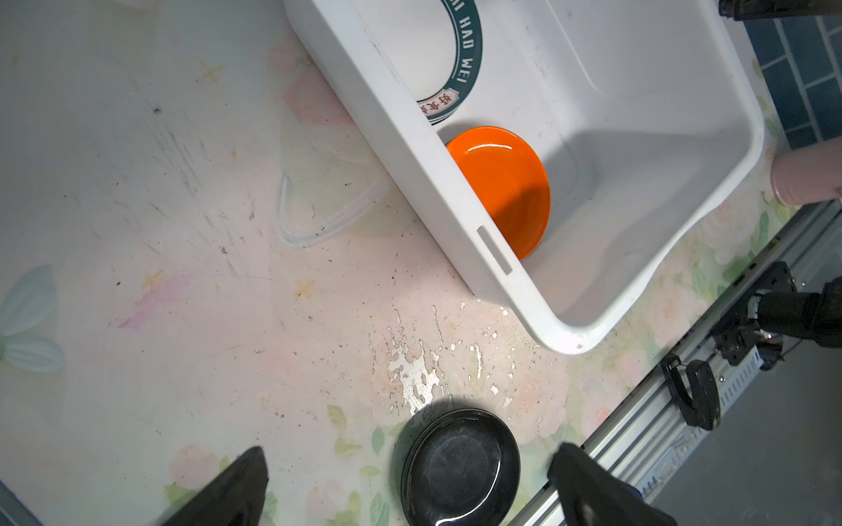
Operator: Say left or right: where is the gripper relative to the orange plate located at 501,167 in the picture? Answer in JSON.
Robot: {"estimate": "left"}
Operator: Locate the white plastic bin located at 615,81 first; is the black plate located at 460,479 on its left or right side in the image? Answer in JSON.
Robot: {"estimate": "left"}
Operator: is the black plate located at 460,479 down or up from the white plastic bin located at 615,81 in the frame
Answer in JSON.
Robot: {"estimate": "down"}
